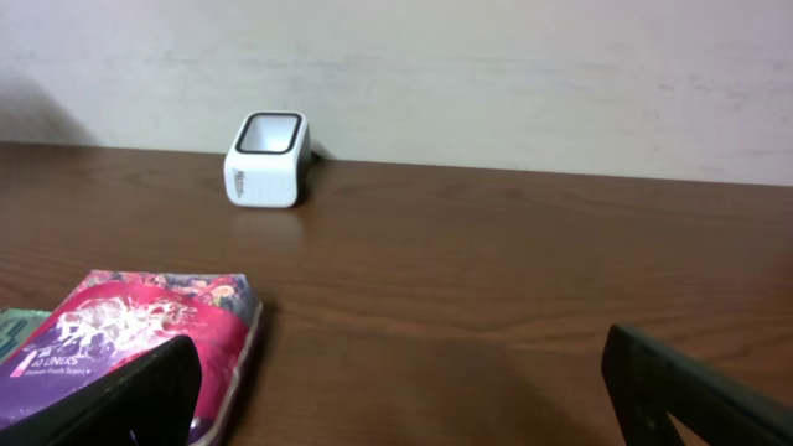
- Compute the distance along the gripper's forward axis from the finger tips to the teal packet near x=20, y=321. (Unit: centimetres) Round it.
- Estimated 15 cm.
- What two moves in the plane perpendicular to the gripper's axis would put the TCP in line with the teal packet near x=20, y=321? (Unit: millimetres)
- Move the gripper 263 mm left and 110 mm down.
